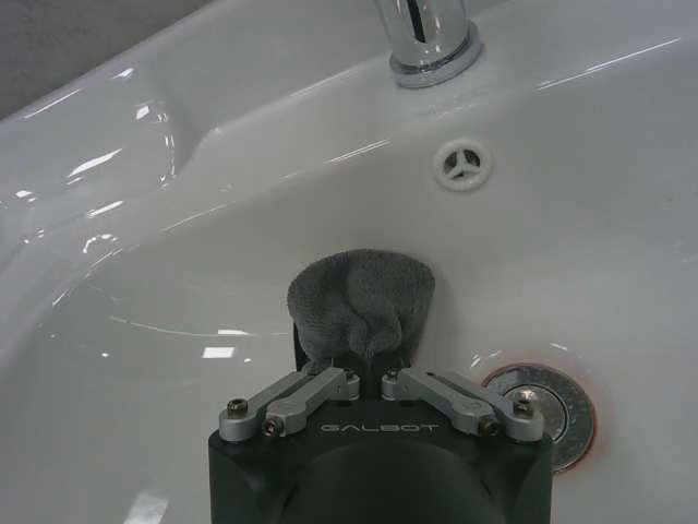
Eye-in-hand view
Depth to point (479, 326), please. 0.250 metres.
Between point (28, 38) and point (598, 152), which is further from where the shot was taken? Point (28, 38).
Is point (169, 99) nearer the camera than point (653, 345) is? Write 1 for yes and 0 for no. 0
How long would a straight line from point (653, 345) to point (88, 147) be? 0.398 metres.
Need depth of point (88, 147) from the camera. 0.329 metres.
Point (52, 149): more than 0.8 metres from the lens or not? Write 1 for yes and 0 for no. 0
